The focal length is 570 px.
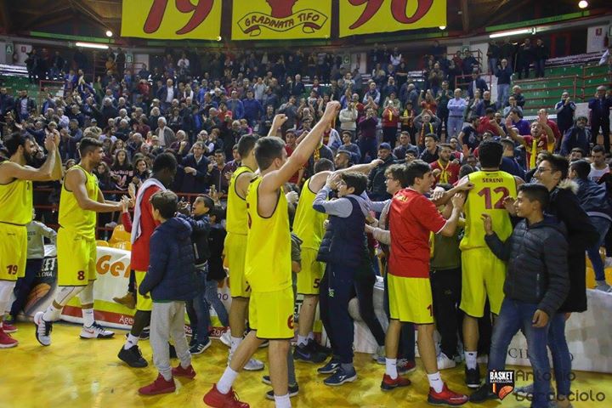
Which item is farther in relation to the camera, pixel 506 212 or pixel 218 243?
pixel 218 243

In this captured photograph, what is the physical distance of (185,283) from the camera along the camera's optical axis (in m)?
5.29

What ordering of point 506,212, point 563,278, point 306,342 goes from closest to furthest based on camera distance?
1. point 563,278
2. point 506,212
3. point 306,342

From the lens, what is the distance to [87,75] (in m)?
24.1

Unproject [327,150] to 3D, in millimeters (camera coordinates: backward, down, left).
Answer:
(-9867, -927, -378)

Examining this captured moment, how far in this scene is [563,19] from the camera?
22062mm

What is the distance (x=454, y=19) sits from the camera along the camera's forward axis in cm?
2384

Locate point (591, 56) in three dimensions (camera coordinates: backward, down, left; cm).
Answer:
(-2023, -528, -1021)

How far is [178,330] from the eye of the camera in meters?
5.40

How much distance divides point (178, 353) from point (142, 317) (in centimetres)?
60

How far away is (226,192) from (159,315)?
624 cm

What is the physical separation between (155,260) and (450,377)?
316cm

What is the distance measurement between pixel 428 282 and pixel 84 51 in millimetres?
26048

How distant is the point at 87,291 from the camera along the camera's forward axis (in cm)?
682

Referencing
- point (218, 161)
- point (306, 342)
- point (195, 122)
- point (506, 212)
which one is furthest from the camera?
point (195, 122)

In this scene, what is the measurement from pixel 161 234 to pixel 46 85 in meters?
22.1

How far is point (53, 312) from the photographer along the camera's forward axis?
637 cm

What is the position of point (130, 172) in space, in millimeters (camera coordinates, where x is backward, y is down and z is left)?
(-11703, -642, 3633)

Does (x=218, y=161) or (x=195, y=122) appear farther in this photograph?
(x=195, y=122)

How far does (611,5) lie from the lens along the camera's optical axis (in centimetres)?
2095

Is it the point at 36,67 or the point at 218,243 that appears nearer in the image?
the point at 218,243

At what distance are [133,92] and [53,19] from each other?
9.63m

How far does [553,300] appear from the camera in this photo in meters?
4.36
